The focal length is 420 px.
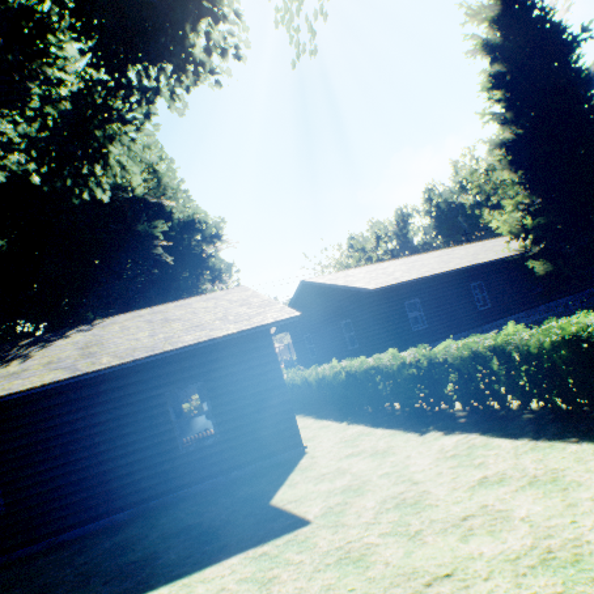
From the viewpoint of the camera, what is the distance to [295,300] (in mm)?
27073

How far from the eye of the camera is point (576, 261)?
71.5 ft

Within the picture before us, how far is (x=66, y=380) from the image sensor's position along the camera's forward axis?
29.5 feet

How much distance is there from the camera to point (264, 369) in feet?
37.3

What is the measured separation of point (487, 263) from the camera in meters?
25.0

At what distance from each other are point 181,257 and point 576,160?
79.1 feet

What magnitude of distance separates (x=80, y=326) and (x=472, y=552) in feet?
46.7

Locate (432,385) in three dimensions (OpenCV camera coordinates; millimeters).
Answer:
(3628, 2405, 11130)

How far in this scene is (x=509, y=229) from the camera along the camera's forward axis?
940 inches

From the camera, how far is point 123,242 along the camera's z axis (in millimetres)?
22442

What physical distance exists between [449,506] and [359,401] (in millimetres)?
8658

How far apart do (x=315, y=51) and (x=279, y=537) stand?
35.9 ft

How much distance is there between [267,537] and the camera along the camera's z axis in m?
6.54

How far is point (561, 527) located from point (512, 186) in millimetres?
24394

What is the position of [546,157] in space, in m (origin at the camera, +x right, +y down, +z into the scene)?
(13.07, -7.22, 22.46)

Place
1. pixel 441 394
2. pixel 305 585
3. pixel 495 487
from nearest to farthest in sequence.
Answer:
pixel 305 585, pixel 495 487, pixel 441 394

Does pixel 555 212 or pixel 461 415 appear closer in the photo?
pixel 461 415

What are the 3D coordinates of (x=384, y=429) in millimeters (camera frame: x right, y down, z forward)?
(2371, 3662, 11257)

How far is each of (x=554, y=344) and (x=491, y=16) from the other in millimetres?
25131

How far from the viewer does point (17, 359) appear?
38.1 ft

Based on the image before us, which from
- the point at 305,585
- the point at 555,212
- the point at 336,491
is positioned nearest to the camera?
the point at 305,585

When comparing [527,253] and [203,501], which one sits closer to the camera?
[203,501]

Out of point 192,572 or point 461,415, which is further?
point 461,415
